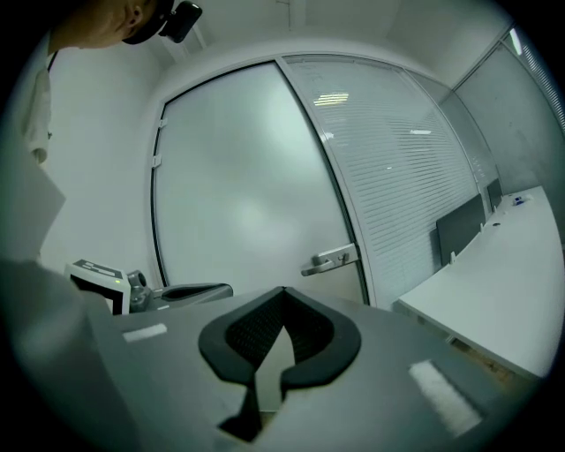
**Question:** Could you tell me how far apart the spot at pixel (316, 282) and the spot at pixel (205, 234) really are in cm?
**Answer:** 48.2 cm

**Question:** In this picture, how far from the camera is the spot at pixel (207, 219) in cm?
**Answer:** About 50.9 cm from the camera.

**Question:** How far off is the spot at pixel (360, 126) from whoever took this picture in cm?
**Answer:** Somewhere near 49.6 cm.

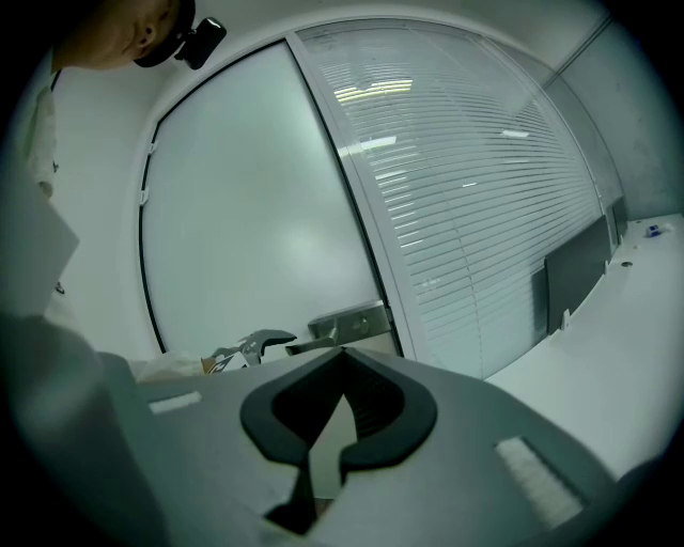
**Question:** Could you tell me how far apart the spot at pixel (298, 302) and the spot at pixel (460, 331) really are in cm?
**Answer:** 37.4 cm

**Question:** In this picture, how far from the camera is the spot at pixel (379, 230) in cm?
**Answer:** About 30.7 cm from the camera.

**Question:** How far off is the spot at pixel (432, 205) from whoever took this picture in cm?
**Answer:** Somewhere near 30.6 cm.

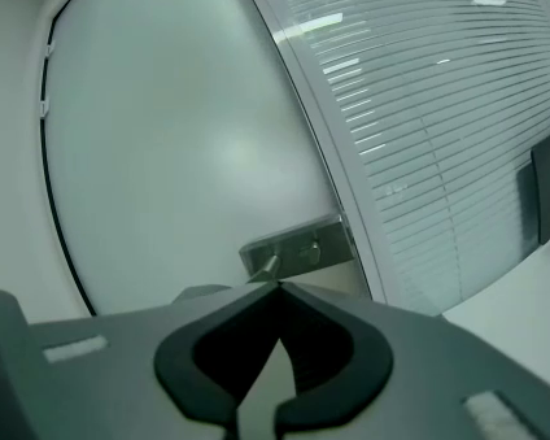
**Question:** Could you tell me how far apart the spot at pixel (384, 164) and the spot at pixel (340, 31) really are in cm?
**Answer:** 26.0 cm

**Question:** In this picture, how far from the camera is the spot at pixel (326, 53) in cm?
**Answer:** About 26.1 cm from the camera.

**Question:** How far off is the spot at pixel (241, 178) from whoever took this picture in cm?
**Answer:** Somewhere near 35.7 cm.

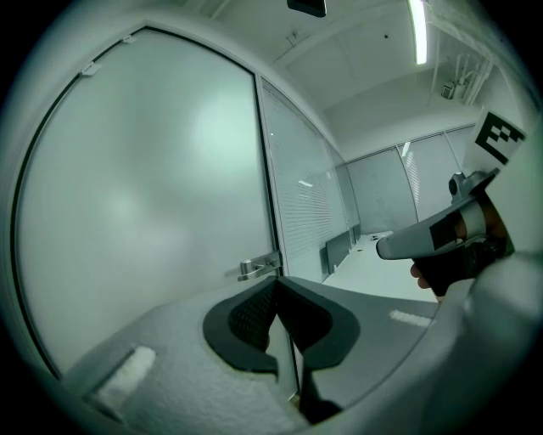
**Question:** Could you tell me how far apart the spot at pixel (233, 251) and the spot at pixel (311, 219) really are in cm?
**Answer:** 55.8 cm

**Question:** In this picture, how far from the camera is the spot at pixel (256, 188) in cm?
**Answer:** About 53.1 cm from the camera.

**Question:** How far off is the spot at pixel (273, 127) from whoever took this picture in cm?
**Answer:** Somewhere near 70.5 cm.

